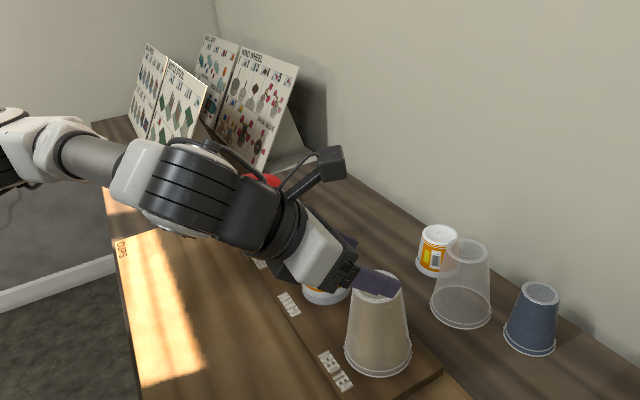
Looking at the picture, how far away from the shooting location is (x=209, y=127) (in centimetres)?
145.5

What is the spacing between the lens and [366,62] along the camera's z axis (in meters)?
0.881

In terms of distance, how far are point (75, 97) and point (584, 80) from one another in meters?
1.717

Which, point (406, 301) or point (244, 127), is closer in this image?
point (406, 301)

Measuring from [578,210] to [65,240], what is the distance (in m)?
1.956

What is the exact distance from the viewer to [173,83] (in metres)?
1.139

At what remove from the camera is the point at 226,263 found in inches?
29.84

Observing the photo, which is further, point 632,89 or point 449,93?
point 449,93

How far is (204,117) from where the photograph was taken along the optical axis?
1503 millimetres

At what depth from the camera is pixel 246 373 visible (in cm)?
55.0

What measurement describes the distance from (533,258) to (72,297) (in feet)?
6.313

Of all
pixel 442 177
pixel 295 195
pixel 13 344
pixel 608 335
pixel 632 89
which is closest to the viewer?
pixel 295 195

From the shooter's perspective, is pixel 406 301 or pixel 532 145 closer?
pixel 532 145

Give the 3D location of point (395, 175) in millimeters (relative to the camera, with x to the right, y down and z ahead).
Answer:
(173, -56, 920)

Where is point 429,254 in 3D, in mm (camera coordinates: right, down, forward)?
(187, 93, 686)

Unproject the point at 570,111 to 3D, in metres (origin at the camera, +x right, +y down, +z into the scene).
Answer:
(0.326, -0.115, 0.522)

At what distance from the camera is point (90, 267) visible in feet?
6.215

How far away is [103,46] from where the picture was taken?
5.143ft

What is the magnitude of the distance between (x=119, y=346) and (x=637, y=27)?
5.801 feet

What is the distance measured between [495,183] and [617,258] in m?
0.201

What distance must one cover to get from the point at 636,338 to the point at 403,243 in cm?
37.3

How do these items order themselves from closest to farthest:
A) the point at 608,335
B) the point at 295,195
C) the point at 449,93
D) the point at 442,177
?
1. the point at 295,195
2. the point at 608,335
3. the point at 449,93
4. the point at 442,177

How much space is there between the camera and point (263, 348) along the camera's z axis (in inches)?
22.96
